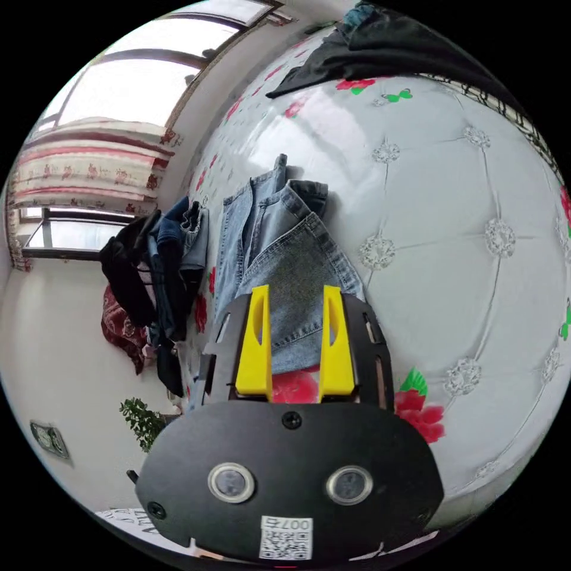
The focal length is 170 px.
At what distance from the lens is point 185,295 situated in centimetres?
52.3

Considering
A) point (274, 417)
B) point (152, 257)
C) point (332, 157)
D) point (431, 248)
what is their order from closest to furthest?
point (274, 417) → point (431, 248) → point (332, 157) → point (152, 257)

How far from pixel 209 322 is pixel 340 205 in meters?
0.430

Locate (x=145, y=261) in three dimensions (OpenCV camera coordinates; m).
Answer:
(-0.388, -0.080, 0.356)

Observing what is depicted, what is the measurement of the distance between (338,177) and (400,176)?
0.077 m

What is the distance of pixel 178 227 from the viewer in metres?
0.391

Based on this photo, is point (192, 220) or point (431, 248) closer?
point (431, 248)

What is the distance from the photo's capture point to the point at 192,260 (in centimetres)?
44.5

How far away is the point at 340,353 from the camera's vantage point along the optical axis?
71mm

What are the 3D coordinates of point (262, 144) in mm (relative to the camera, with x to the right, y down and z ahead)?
(-60, -353, 312)

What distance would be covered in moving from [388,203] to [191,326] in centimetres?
70.4

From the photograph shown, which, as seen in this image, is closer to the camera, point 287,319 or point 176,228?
point 287,319

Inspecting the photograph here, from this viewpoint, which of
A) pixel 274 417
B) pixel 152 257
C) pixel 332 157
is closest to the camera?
pixel 274 417

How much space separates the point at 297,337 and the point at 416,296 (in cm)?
13.4

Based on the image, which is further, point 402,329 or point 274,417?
point 402,329

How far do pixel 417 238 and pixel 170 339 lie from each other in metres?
0.880

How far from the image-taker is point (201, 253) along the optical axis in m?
0.461

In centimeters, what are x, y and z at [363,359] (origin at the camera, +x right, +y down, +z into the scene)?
(3.4, 3.1, 6.8)

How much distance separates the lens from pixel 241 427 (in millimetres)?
42

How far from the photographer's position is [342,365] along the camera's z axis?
0.066 metres

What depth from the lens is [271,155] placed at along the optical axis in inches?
10.97

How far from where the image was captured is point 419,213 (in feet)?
0.364

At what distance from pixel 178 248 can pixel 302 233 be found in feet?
1.222
